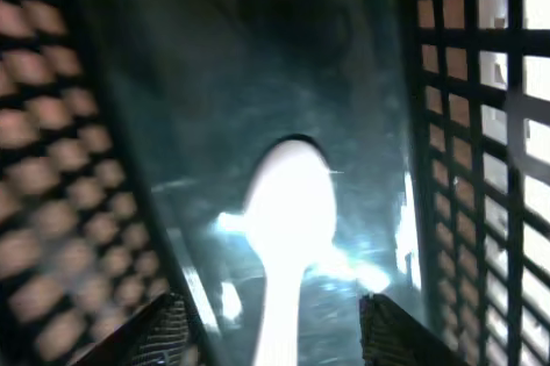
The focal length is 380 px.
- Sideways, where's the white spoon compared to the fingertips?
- Right by 1.1 centimeters.
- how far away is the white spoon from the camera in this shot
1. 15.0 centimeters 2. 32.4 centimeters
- 1.
